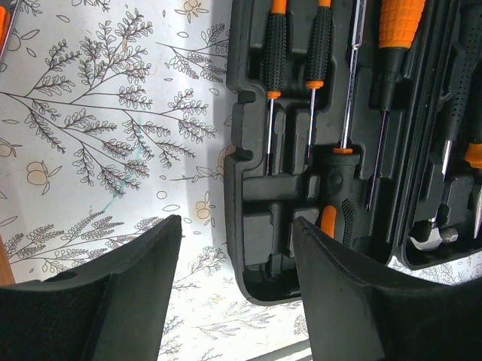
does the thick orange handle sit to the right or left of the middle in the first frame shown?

right

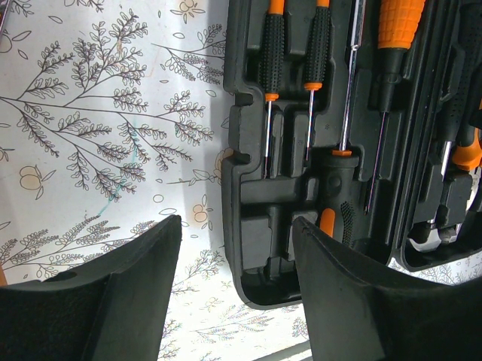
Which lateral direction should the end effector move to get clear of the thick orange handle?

left

